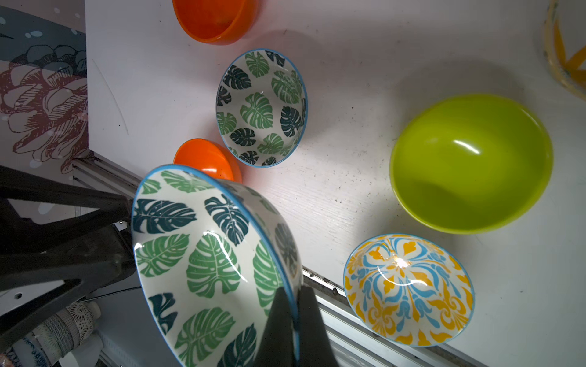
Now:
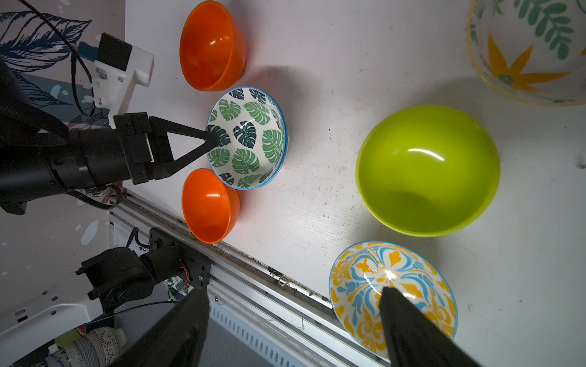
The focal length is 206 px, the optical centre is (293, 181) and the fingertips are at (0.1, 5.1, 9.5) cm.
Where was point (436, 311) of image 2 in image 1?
[448, 301]
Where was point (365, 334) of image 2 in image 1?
[375, 319]
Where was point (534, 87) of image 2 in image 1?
out of view
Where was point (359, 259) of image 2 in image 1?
[372, 247]
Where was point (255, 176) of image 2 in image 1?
[267, 152]
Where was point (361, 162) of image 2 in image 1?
[397, 149]
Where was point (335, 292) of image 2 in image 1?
[349, 280]
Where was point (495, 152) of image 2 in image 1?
[550, 153]
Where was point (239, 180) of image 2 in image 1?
[250, 156]
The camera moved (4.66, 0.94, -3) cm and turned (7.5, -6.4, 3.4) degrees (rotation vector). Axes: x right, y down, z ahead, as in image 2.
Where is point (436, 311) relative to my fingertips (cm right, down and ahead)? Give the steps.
Same point in image 1: (448, 301)
Lens distortion: small
With the camera's turn undone = (448, 301) rotated by (-7.5, 6.4, -3.4) degrees = (515, 344)
Parallax in x = 515 − 436 = 79 px
Pixels from centre = 515 − 293 = 222 px
Depth = (focal length × move right − pixels from centre × move ahead) ÷ parallax = (206 × 4.66 − 222 × (-3)) ÷ 79 = (959.96 − (-666)) ÷ 79 = 1625.96 ÷ 79 = 20.6 cm
Right of the camera ≈ 14.4 cm
Down from the camera ≈ 12.2 cm
From the fingertips = (right, down, depth) − fingertips = (14.4, 12.2, 20.6) − (0.1, 5.1, 9.5) = (14.3, 7.1, 11.1) cm
Between the fingers? no
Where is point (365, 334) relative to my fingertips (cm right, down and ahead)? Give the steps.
Same point in image 1: (375, 319)
Lens distortion: small
With the camera's turn undone = (375, 319) rotated by (-7.5, 6.4, -3.4) degrees = (424, 365)
Parallax in x = 424 − 365 = 59 px
Pixels from centre = 424 − 293 = 131 px
Depth = (focal length × move right − pixels from centre × move ahead) ÷ parallax = (206 × 4.66 − 131 × (-3)) ÷ 59 = (959.96 − (-393)) ÷ 59 = 1352.96 ÷ 59 = 22.9 cm
Right of the camera ≈ 8.1 cm
Down from the camera ≈ 15.8 cm
From the fingertips = (right, down, depth) − fingertips = (8.1, 15.8, 22.9) − (0.1, 5.1, 9.5) = (8.0, 10.7, 13.4) cm
Between the fingers? no
